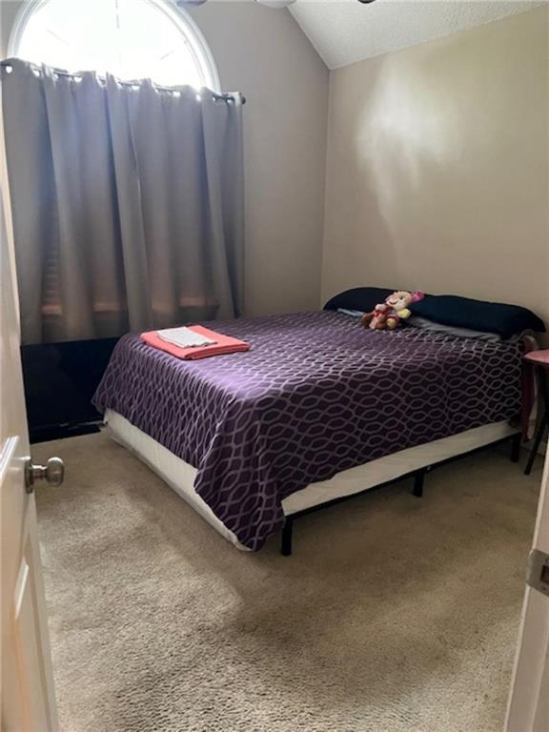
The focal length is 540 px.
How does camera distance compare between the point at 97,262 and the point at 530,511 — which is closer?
the point at 530,511

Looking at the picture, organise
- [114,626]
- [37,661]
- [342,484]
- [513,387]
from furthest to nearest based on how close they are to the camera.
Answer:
[513,387] > [342,484] > [114,626] > [37,661]

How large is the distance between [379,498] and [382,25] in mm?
2942

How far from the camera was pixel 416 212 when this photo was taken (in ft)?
11.9

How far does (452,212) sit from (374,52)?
51.0 inches

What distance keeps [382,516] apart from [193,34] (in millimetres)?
3220

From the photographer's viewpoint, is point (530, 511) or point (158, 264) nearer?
point (530, 511)

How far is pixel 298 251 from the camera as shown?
14.1ft

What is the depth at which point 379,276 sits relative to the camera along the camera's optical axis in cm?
399

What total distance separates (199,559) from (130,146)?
2504mm

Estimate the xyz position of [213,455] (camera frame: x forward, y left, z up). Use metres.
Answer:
(2.03, 0.23, -0.34)

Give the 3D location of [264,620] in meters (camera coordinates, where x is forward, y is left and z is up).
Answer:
(1.79, 0.03, -0.85)

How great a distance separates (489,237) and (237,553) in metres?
2.35

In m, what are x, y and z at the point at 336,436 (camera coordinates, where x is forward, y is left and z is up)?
(2.16, -0.25, -0.28)

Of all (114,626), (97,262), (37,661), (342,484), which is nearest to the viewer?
(37,661)

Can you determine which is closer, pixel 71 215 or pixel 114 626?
pixel 114 626

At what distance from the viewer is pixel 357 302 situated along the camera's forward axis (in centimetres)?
368

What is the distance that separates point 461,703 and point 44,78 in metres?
3.47

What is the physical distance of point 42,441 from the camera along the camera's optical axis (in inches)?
127

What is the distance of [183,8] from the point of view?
11.3 feet

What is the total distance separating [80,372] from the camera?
3324 mm

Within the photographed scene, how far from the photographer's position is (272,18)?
148 inches

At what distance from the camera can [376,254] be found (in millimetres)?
3986
